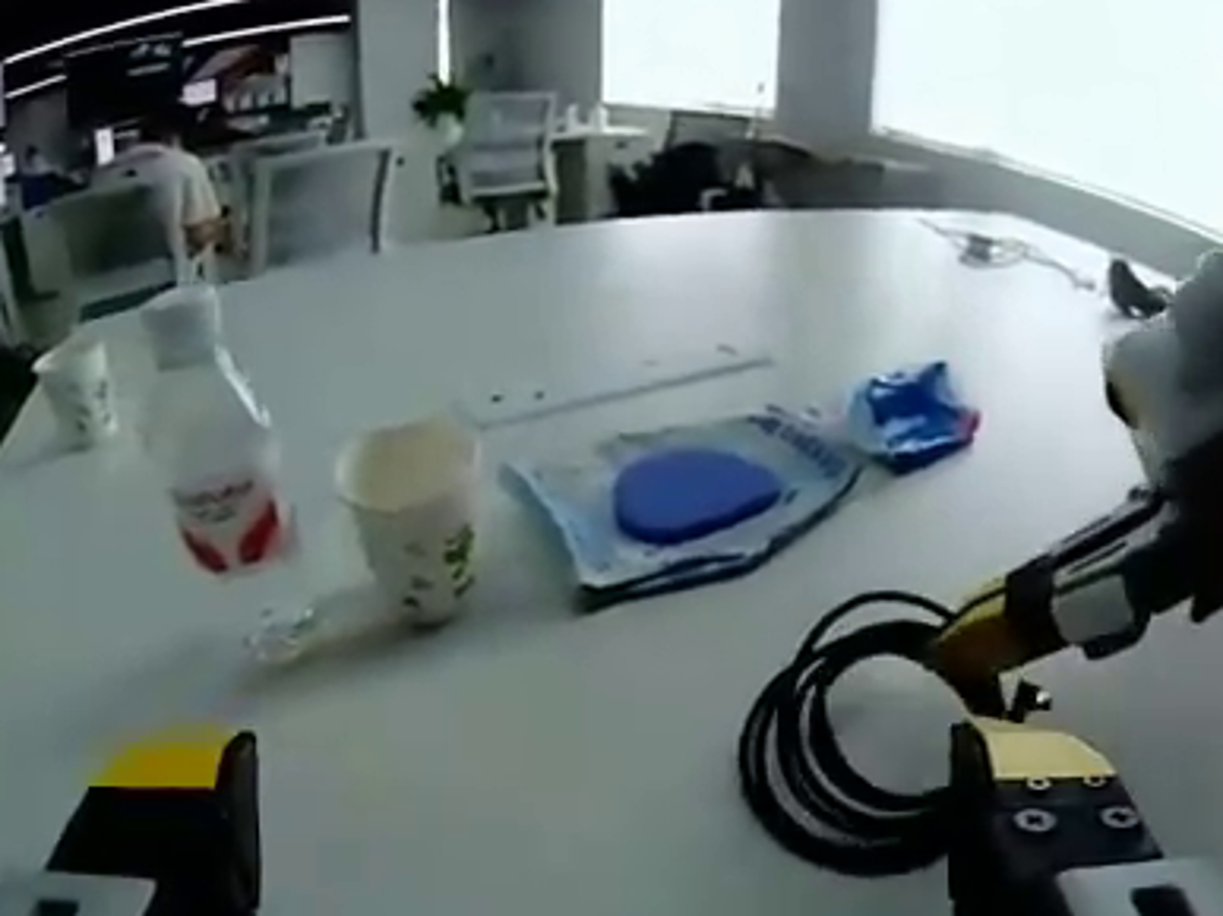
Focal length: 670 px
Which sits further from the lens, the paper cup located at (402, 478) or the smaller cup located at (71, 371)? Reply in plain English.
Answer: The farther one is the smaller cup.
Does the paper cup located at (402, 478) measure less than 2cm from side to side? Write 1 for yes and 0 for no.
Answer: 0
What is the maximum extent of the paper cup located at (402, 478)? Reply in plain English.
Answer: Roughly 9.7cm at its longest.
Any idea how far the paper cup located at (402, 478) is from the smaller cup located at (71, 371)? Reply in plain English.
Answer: Just about 37.4cm.
